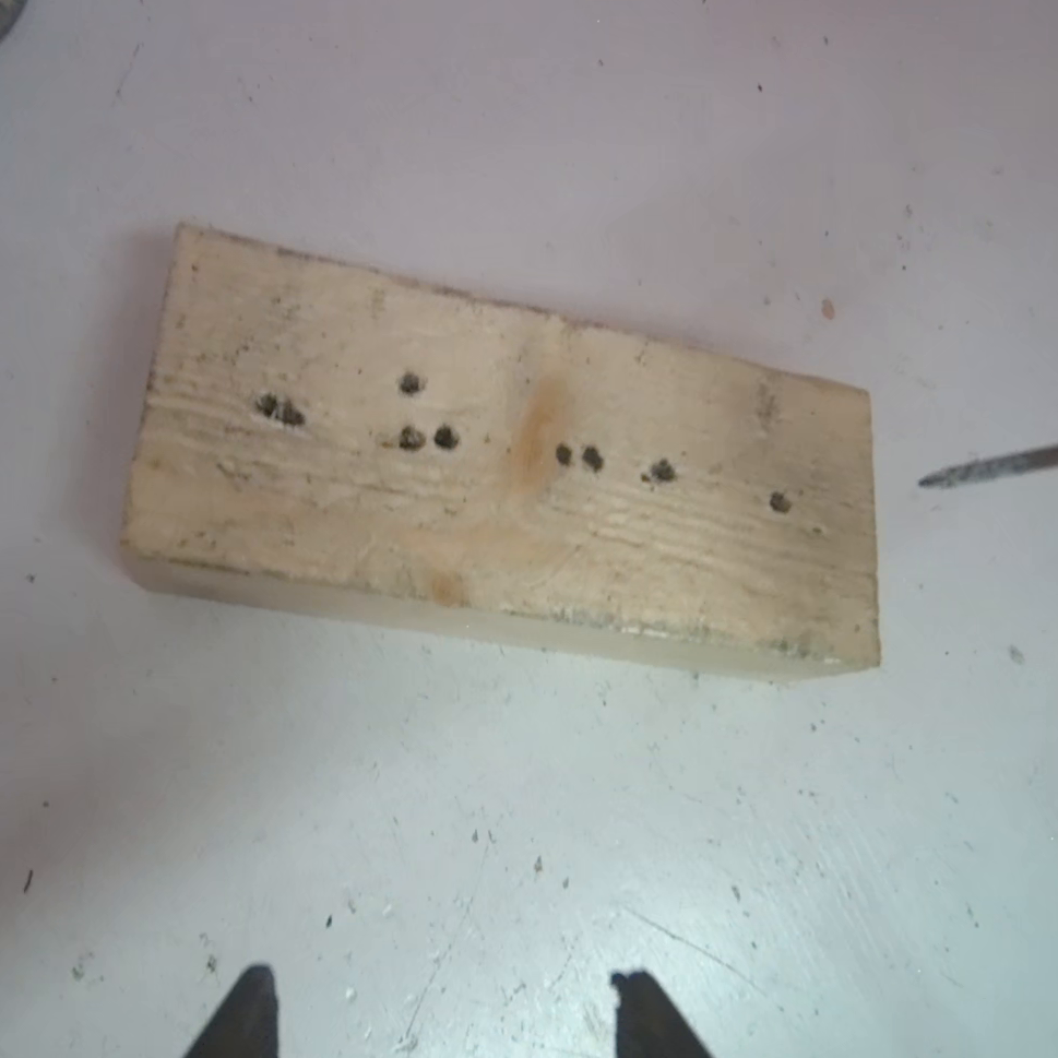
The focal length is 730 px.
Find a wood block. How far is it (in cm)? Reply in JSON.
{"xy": [497, 463], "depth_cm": 18.6}
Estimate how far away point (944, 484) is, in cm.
27.2
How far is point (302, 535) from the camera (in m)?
0.171
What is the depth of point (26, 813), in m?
0.182
